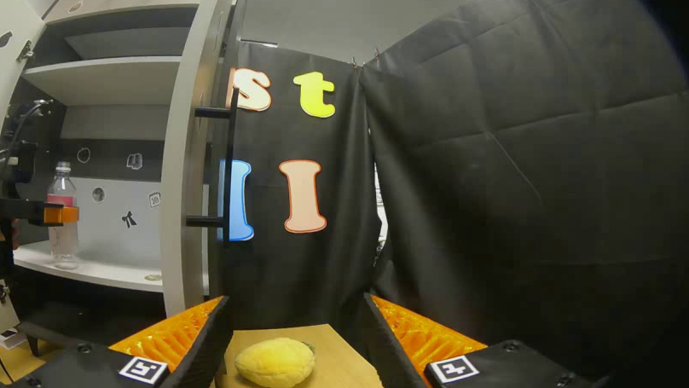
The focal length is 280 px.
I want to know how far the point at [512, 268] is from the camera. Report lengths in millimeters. 640
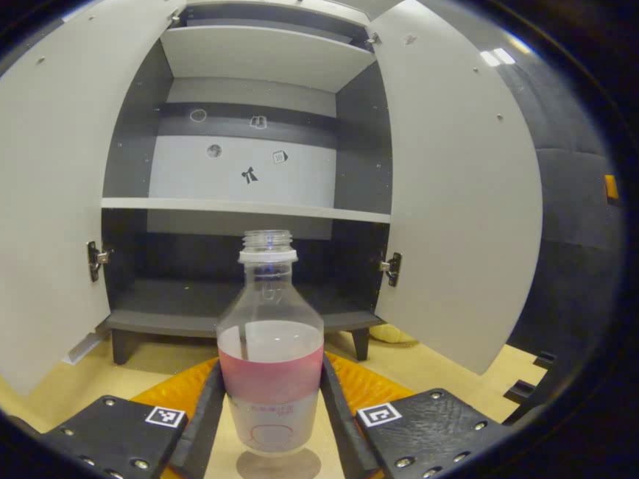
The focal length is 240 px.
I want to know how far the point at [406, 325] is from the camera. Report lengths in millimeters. 354
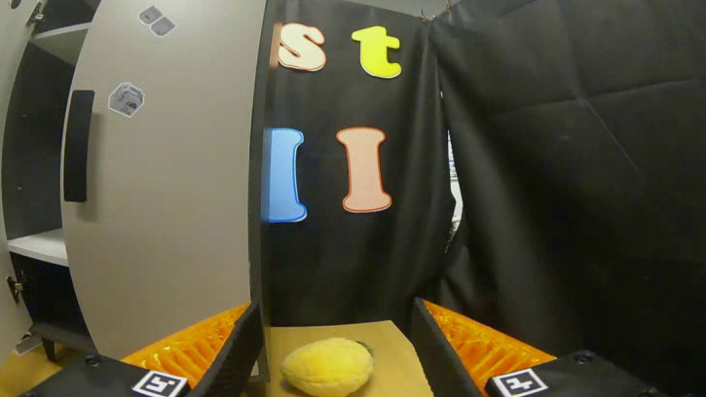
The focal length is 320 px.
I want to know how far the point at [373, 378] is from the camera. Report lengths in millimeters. 645
